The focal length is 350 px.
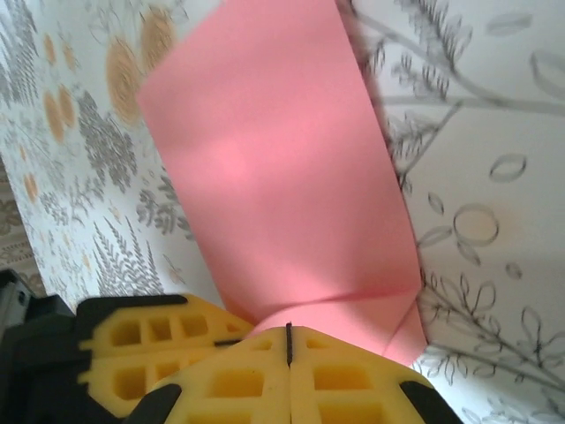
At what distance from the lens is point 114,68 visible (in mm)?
178

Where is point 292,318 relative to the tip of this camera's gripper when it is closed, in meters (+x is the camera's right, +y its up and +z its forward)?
(0.001, -0.002, 0.030)

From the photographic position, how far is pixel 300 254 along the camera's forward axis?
113mm

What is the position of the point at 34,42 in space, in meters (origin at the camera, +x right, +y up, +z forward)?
(-0.191, 0.129, 0.260)

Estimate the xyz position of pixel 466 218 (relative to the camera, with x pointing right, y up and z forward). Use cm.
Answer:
(4.0, -0.2, 7.6)

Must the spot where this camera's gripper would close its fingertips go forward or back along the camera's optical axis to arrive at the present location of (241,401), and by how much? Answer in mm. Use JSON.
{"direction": "back", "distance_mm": 36}

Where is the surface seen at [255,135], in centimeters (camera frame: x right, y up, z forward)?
(-1.0, 2.5, 11.1)

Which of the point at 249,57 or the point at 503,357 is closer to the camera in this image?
the point at 503,357

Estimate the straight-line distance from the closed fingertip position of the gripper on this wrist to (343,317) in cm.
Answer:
2.1

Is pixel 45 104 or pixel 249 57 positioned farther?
pixel 45 104

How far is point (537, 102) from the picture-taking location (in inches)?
2.44

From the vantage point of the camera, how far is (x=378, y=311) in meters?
0.097

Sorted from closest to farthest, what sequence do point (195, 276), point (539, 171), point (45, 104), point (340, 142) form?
point (539, 171)
point (340, 142)
point (195, 276)
point (45, 104)

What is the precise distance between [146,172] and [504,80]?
0.164m

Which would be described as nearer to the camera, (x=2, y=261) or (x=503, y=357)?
(x=503, y=357)

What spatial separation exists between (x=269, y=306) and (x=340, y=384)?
0.205 ft

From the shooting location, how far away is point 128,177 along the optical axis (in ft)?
0.659

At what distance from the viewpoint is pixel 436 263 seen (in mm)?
84

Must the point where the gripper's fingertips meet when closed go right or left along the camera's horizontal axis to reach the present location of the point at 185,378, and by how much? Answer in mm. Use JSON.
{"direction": "left", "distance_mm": 20}

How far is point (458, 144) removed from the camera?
0.073 m

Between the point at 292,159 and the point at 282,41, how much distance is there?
33 mm

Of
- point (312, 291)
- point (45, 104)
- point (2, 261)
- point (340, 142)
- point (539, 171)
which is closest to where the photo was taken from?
point (539, 171)

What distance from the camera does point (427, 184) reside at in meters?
0.080

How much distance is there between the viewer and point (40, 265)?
53.8cm

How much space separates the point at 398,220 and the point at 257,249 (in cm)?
5.6

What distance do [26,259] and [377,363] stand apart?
0.751 metres
